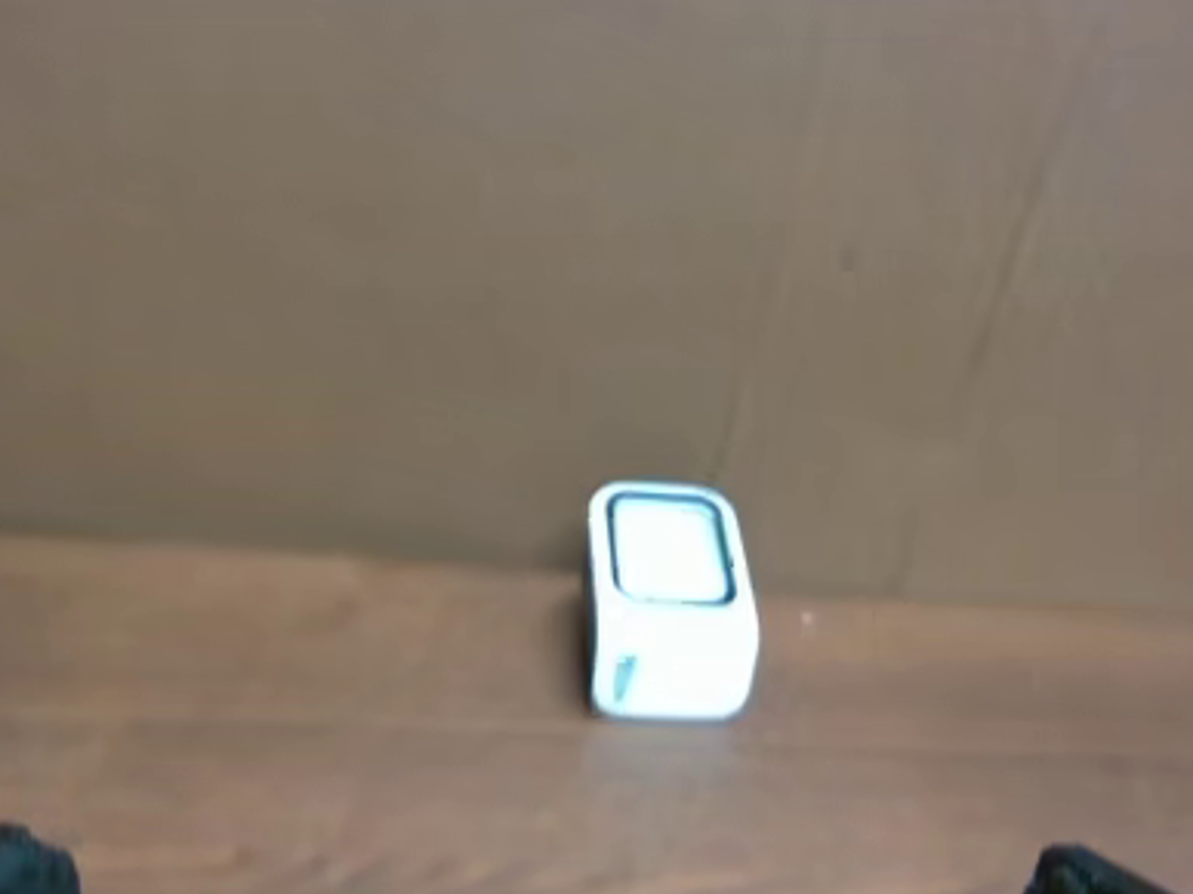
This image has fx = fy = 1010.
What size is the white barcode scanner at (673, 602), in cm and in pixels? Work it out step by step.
Actual size ≈ 13.9 cm
Opposite edges: (673, 485), (673, 719)
Apparent size = 719 − 485 = 234 px
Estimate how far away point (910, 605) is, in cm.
69.1
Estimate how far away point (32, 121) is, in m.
0.55
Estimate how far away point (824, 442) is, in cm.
65.3
